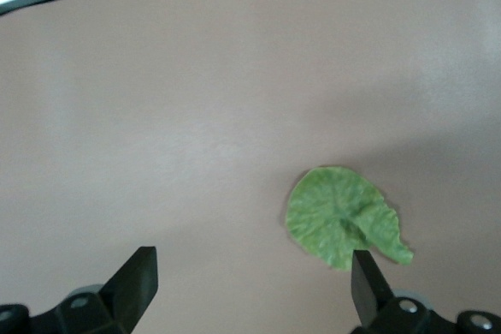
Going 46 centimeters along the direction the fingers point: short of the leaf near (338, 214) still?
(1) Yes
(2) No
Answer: 2
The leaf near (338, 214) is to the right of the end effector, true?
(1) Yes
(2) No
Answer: 1
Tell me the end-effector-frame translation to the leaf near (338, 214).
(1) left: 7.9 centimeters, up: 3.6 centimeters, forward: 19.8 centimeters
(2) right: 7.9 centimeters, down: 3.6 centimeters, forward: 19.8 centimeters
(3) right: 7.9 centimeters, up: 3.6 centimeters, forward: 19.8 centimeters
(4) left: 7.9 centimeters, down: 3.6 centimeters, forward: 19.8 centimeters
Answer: 2
